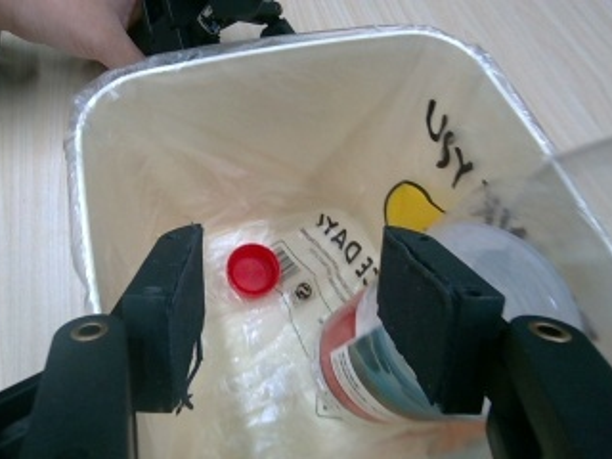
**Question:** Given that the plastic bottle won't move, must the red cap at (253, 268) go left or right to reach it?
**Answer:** Right

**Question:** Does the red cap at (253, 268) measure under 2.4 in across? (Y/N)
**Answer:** Y

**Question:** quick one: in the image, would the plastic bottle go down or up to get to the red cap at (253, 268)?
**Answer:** Up

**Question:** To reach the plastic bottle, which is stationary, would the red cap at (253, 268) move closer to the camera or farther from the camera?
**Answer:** Closer

